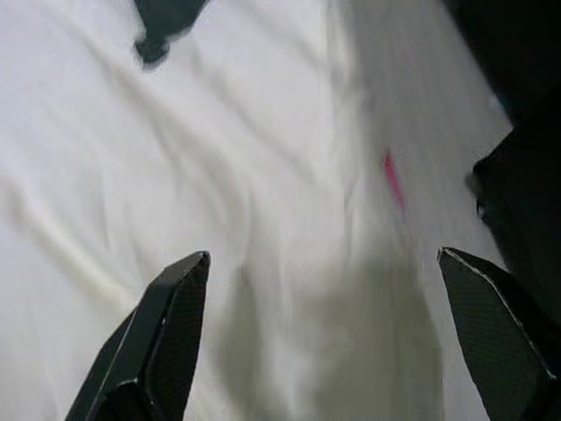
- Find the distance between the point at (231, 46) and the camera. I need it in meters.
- 0.188m
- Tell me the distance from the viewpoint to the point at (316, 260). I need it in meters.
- 0.157m
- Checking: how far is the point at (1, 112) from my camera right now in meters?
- 0.167m
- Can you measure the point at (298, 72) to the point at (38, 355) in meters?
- 0.150m
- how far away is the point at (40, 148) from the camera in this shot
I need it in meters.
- 0.159m
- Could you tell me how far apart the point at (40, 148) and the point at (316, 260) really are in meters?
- 0.120m
